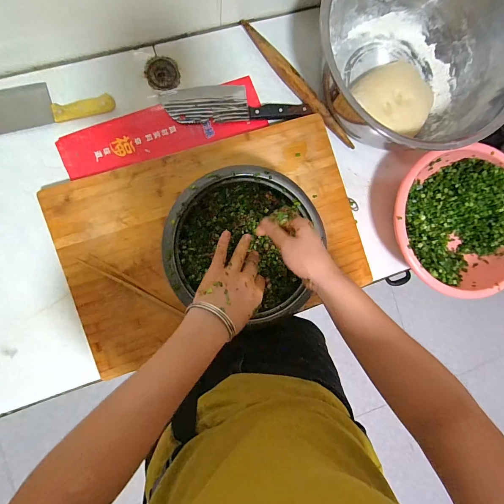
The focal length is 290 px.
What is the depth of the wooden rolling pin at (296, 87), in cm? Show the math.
Opposite edges: (241, 20), (352, 148)
Real span ≈ 35.1 cm
Apparent span = √((352 − 241)² + (148 − 20)²) = 169 px
Depth = focal length × real span / apparent span = 290 × 35.1 / 169 = 60.2 cm
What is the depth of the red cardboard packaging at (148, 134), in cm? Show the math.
Opposite edges: (63, 163), (259, 99)
Real span ≈ 41.0 cm
Apparent span = √((259 − 63)² + (163 − 99)²) = 206 px
Depth = focal length × real span / apparent span = 290 × 41.0 / 206 = 57.7 cm
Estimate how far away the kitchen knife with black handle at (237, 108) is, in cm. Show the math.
Opposite edges: (165, 112), (305, 105)
Real span ≈ 28.7 cm
Apparent span = √((305 − 165)² + (112 − 105)²) = 140 px
Depth = focal length × real span / apparent span = 290 × 28.7 / 140 = 59.5 cm
